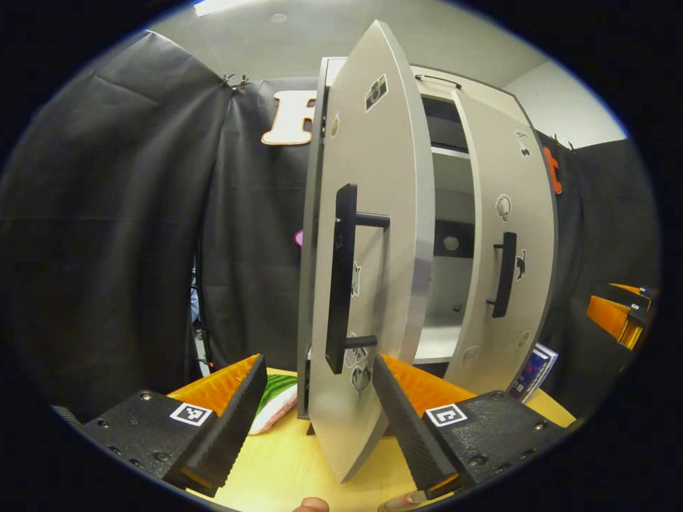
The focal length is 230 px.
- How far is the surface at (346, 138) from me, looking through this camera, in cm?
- 25.5 cm
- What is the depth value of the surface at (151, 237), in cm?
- 39.0 cm
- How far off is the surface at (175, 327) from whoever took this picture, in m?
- 0.467 m
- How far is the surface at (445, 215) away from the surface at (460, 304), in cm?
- 29.6 cm
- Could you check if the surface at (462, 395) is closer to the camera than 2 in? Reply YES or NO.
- NO
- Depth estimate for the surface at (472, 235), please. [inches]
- 22.9 in
